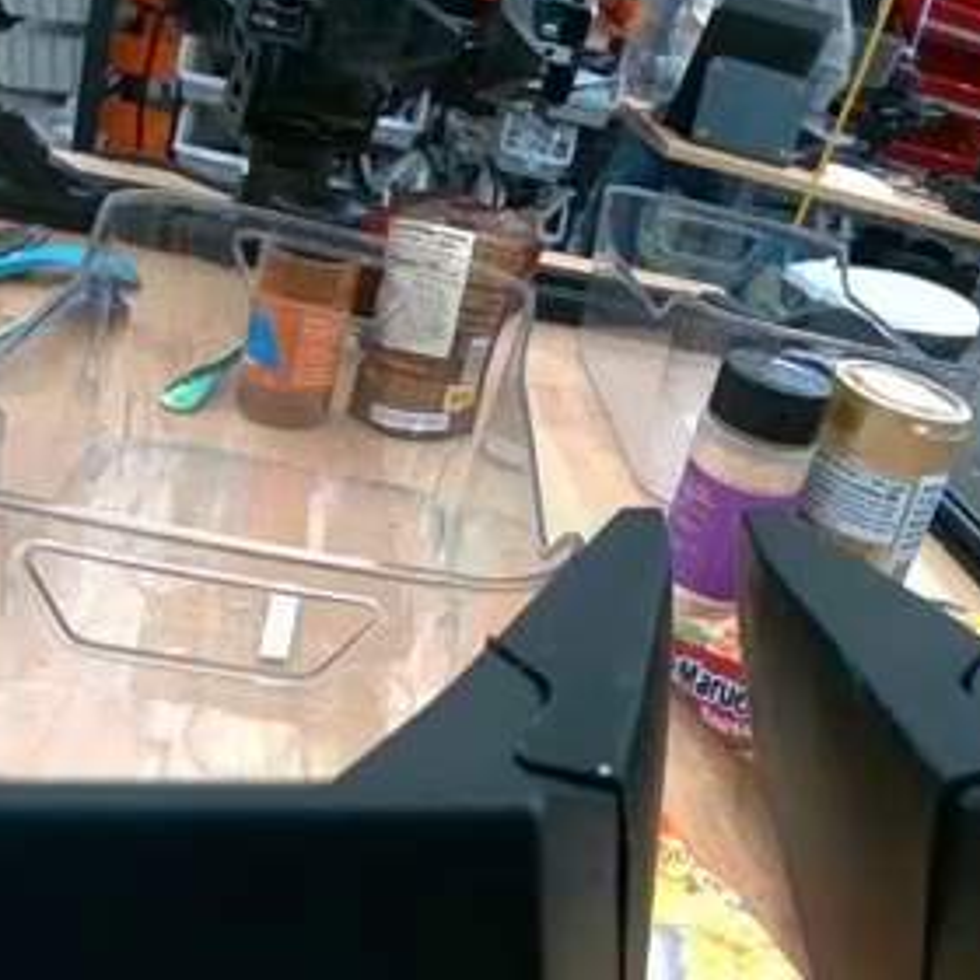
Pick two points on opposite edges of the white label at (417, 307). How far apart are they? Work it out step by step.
True span ≈ 6.1 cm
Endpoints: (409, 353), (434, 226)
Apparent span = √((434 - 409)² + (353 - 226)²) = 129 px
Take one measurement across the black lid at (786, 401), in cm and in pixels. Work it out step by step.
True span ≈ 4.1 cm
Endpoints: (720, 380), (823, 414)
Apparent span = √((823 - 720)² + (414 - 380)²) = 108 px
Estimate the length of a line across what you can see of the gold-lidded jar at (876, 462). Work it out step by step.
True span ≈ 4.9 cm
Endpoints: (822, 441), (939, 488)
Apparent span = √((939 - 822)² + (488 - 441)²) = 126 px
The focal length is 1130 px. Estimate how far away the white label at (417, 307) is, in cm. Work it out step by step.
Depth = focal length × true span / apparent span = 1130 × 6.1 / 129 = 53.4 cm
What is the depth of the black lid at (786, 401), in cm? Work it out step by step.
Depth = focal length × true span / apparent span = 1130 × 4.1 / 108 = 42.9 cm
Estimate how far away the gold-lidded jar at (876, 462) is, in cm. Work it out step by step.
Depth = focal length × true span / apparent span = 1130 × 4.9 / 126 = 43.9 cm
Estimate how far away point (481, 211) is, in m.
0.539
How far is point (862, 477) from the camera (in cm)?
44.3
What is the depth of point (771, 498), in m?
0.434
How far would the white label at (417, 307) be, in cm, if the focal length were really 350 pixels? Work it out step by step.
Depth = focal length × true span / apparent span = 350 × 6.1 / 129 = 16.6 cm
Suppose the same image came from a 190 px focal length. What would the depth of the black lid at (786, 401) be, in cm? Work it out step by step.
Depth = focal length × true span / apparent span = 190 × 4.1 / 108 = 7.2 cm
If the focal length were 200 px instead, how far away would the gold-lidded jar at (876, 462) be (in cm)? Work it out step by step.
Depth = focal length × true span / apparent span = 200 × 4.9 / 126 = 7.8 cm
